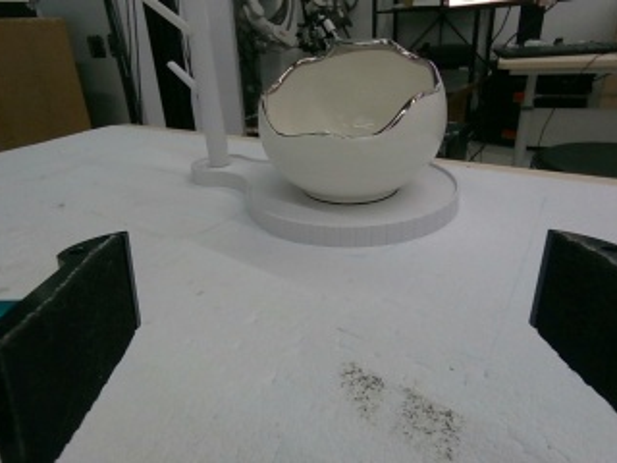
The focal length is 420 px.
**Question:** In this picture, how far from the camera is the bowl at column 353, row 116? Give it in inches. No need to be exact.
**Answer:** 14

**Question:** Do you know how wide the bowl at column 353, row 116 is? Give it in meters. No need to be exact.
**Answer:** 0.13

